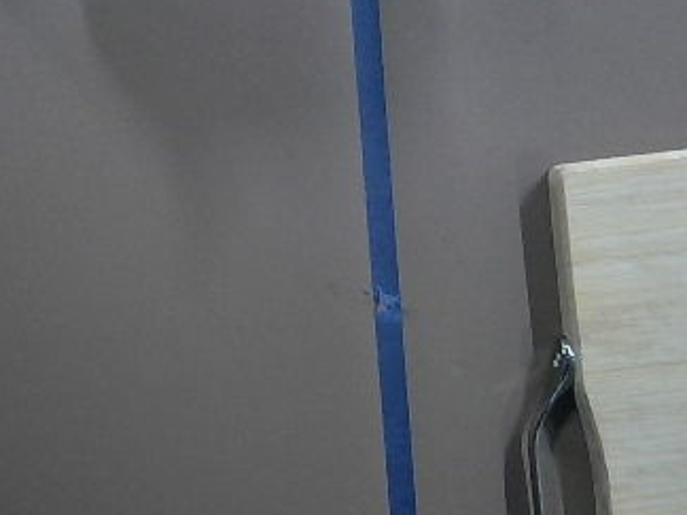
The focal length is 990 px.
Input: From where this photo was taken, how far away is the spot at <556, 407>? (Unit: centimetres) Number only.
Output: 36.7
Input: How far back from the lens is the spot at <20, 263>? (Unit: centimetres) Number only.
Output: 35.4
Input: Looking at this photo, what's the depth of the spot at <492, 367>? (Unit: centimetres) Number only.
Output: 36.6
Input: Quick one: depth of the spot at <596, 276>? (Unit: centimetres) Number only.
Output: 35.1
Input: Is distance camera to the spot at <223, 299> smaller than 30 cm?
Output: no
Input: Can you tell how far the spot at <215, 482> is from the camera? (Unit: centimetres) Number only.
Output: 36.4
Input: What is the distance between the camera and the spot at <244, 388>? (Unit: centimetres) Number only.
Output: 36.2
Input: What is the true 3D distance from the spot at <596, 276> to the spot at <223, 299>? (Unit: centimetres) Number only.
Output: 13.3
